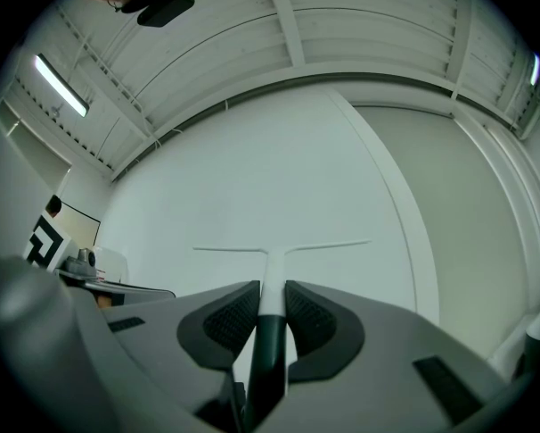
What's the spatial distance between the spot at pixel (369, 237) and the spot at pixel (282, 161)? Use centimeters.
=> around 42.0 centimeters
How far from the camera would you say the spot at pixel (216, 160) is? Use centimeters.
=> around 67.9 centimeters
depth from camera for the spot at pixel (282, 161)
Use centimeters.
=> around 52.9 centimeters
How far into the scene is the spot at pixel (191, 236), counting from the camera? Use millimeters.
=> around 511 millimeters
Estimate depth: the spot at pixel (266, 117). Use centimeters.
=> around 73.7 centimeters
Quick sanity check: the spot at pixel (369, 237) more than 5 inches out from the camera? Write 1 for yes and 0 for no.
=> 1
